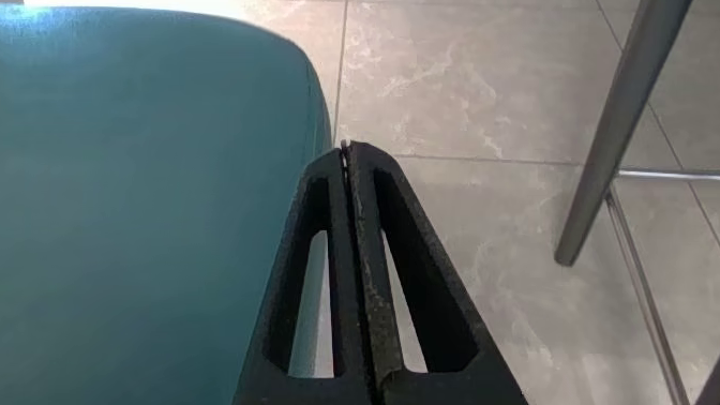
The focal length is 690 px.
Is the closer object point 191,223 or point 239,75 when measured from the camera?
point 191,223

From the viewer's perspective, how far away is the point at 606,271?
1.069m

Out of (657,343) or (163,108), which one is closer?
(163,108)

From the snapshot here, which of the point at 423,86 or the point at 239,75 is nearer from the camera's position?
the point at 239,75

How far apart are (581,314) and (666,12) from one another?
1.397 ft

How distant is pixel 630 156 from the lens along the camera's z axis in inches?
50.64

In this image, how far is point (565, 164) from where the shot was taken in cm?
125.3

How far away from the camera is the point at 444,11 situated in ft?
5.452

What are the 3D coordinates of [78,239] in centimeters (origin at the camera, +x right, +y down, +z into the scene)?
(-8.4, 1.1, 19.6)

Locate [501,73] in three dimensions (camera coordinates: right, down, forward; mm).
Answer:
(291, -271, 1468)

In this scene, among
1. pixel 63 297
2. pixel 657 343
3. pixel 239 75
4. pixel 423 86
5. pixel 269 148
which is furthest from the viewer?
pixel 423 86

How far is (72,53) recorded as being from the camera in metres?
0.267

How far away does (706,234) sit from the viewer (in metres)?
1.148

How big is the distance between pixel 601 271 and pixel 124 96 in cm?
94.4

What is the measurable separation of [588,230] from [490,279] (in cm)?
15.5

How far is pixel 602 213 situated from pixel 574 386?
35.2 cm

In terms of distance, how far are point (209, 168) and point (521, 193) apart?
102.1 cm

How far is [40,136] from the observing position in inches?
9.11

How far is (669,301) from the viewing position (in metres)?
1.036

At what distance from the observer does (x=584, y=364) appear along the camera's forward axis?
36.96 inches

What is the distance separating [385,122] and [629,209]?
1.470 ft

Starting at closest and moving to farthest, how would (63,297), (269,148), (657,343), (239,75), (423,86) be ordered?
1. (63,297)
2. (269,148)
3. (239,75)
4. (657,343)
5. (423,86)

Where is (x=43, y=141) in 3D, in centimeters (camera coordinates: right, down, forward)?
(-11.1, -2.1, 22.9)
